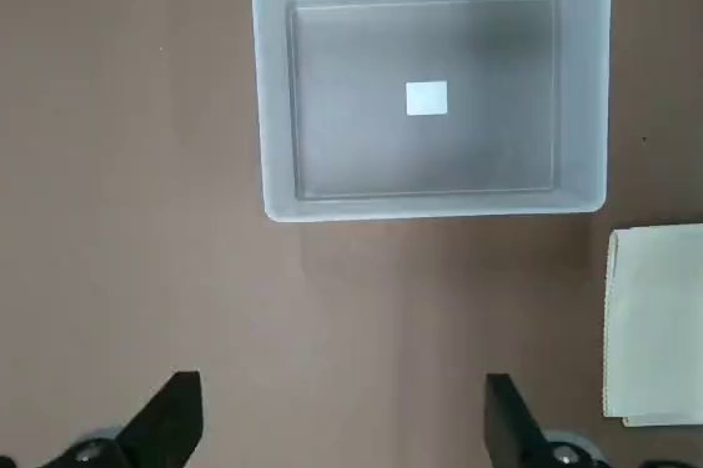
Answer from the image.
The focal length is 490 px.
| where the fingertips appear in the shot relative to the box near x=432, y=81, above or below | below |
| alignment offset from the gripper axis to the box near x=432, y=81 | 7 centimetres to the right, then 16 centimetres up |
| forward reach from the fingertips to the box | 41 centimetres |
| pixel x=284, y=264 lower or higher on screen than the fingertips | higher |
